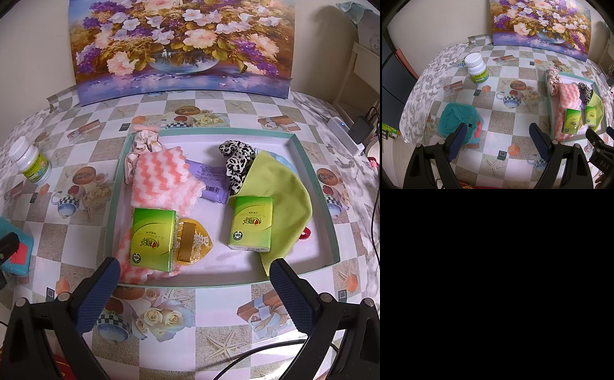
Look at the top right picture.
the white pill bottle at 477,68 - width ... 56 mm
